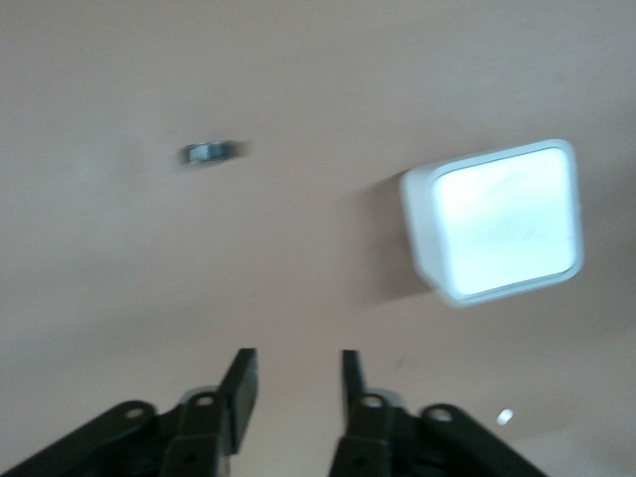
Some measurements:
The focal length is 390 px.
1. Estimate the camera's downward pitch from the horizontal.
79 deg.
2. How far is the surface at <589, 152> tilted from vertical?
90 deg.
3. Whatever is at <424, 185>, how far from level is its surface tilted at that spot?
88 deg.
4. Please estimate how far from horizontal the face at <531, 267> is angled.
1 deg.
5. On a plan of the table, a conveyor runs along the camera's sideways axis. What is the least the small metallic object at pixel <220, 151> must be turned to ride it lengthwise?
5 deg.
